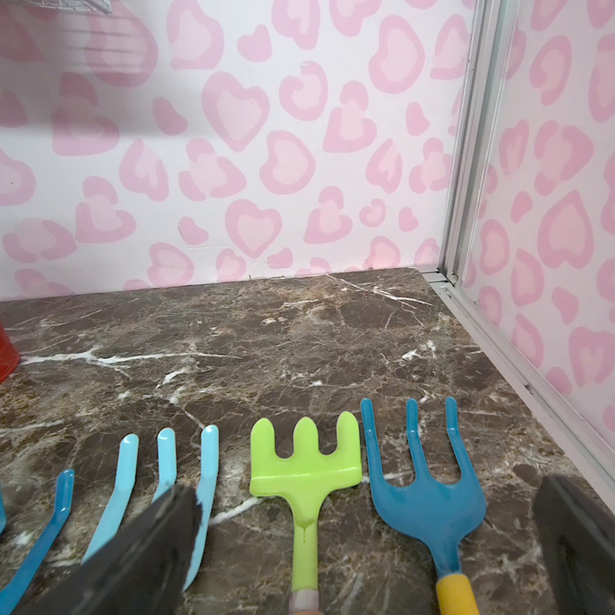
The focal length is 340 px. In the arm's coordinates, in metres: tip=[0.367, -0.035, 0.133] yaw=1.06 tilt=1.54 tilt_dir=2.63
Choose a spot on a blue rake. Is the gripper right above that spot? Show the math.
Blue rake: pixel (39, 552)
Where the gripper would land: below the image
Offset right in the image ≈ -0.177 m
Offset up in the image ≈ 0.045 m
Image right, in the arm's axes = (cos(yaw), sin(yaw)) = (cos(1.06), sin(1.06)) = (0.489, 0.872)
Image up, in the arm's axes = (-sin(yaw), cos(yaw)) = (-0.872, 0.489)
Move = offset right · image right + offset up · image up = -0.177 · (0.489, 0.872) + 0.045 · (-0.872, 0.489) = (-0.126, -0.132) m
Target = tip + move = (0.367, -0.035) + (-0.126, -0.132) = (0.241, -0.167) m
Distance to move = √((-0.126)² + (-0.132)²) = 0.182 m
Lined up (within 0.02 m)? 0.182 ≥ 0.02, so no
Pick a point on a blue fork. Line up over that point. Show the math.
Blue fork: pixel (432, 511)
Where the gripper would land: below the image
Offset right in the image ≈ 0.040 m
Offset up in the image ≈ 0.070 m
Image right, in the arm's axes = (cos(yaw), sin(yaw)) = (cos(1.06), sin(1.06)) = (0.489, 0.872)
Image up, in the arm's axes = (-sin(yaw), cos(yaw)) = (-0.872, 0.489)
Move = offset right · image right + offset up · image up = 0.040 · (0.489, 0.872) + 0.070 · (-0.872, 0.489) = (-0.041, 0.069) m
Target = tip + move = (0.367, -0.035) + (-0.041, 0.069) = (0.326, 0.034) m
Distance to move = √((-0.041)² + 0.069²) = 0.080 m
Lined up already (within 0.02 m)? 0.080 ≥ 0.02, so no
